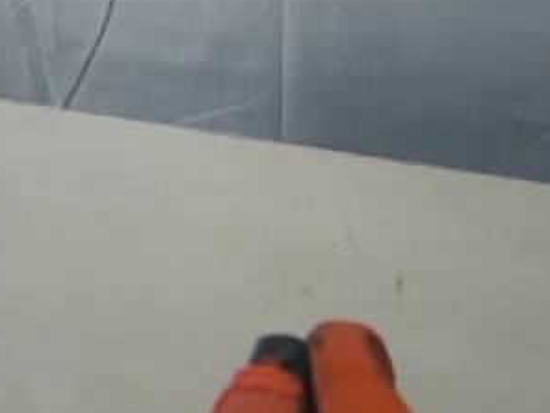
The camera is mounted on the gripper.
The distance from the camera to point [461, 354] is 50.9cm.
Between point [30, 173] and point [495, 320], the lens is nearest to point [495, 320].
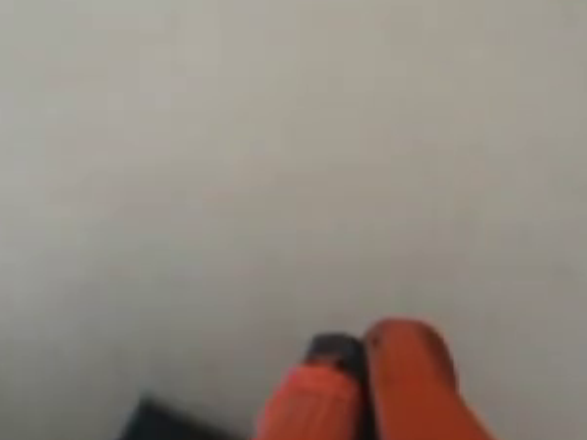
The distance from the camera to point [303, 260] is 37.3cm.
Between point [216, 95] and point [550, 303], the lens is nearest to point [550, 303].
